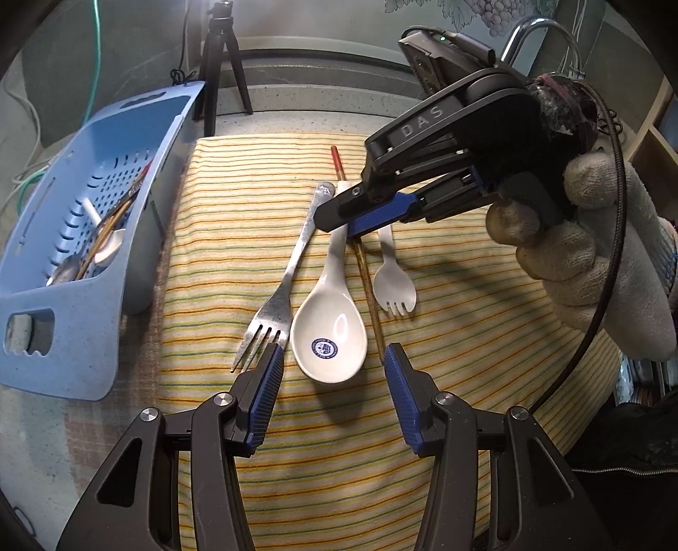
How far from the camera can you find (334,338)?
0.441 ft

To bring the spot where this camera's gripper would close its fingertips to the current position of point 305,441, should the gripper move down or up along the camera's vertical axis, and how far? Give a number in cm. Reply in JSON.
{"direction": "down", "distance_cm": 4.9}

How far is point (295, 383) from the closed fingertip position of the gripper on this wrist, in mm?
30

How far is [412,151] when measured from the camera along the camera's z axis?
0.098m

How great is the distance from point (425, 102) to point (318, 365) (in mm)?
130

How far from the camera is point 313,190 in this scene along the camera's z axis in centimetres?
21.8

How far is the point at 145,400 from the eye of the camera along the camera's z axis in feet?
0.427

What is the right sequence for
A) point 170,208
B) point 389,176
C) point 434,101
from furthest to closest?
1. point 170,208
2. point 389,176
3. point 434,101

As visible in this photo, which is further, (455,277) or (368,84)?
(368,84)

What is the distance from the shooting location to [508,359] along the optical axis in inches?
6.36

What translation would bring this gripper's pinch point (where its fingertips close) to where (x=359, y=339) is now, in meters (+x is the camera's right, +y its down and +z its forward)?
(0.013, -0.004, 0.004)

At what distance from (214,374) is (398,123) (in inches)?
6.06

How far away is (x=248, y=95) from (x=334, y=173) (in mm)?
248

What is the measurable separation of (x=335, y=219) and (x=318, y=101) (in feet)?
1.135

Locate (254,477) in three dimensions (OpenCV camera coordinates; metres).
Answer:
(-0.041, 0.101, 0.102)

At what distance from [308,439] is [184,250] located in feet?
0.496

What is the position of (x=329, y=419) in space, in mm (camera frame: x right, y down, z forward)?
(-3, 74, 126)

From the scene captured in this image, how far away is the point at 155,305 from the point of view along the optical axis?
163 mm

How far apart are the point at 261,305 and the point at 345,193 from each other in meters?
0.084

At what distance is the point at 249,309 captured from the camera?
0.499ft

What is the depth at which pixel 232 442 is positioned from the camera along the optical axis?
62 mm

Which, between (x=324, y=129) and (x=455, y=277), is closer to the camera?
(x=455, y=277)

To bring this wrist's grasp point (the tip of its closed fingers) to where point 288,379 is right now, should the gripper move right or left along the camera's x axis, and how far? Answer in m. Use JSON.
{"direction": "left", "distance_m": 0.025}

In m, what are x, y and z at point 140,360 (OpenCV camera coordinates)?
(-0.139, 0.056, 0.143)

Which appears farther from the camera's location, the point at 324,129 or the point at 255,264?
the point at 324,129

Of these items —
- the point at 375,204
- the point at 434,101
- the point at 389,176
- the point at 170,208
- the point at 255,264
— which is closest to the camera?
the point at 434,101

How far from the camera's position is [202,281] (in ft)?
0.508
